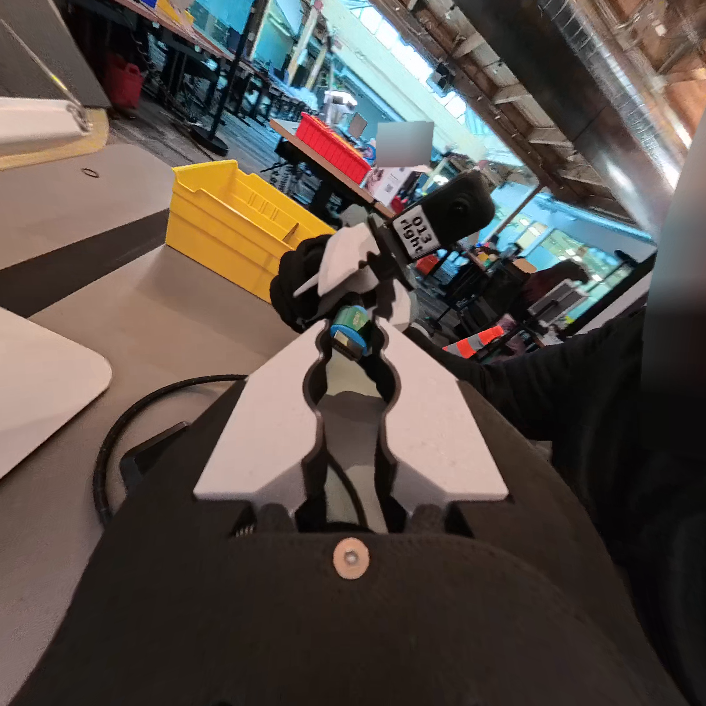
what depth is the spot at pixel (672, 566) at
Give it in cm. That's 24.9 centimeters.
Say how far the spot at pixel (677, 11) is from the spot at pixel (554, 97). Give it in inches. Around 37.7 inches.
